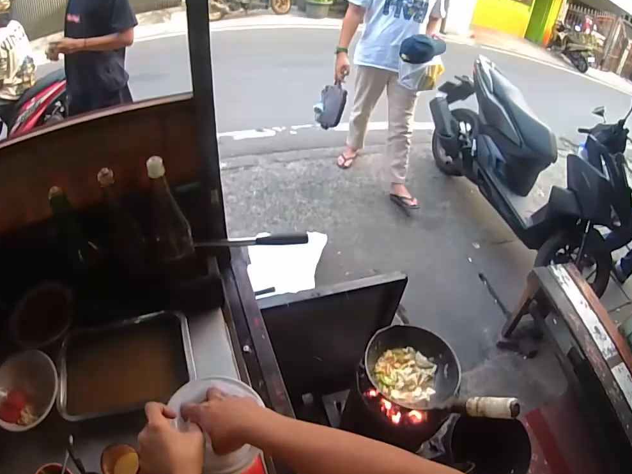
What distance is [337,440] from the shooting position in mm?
348

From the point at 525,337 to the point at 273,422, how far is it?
1.733m

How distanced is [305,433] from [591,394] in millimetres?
1762

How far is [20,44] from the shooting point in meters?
1.628

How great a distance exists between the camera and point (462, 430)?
2.143 meters

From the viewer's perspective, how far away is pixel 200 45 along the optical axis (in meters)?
0.475

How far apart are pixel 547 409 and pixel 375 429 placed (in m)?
1.102

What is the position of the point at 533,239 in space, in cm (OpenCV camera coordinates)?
(124.6, -2.0, 201.0)

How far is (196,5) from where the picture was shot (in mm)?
429

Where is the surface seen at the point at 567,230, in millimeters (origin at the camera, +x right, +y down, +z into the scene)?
(1369, -82, 1829)

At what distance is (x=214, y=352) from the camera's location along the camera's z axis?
2.126ft

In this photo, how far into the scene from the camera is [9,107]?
178.0cm

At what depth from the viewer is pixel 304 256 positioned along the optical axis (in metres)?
1.862

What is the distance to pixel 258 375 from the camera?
62.2cm

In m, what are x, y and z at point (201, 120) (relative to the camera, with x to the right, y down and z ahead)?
(-0.169, -0.178, 0.554)
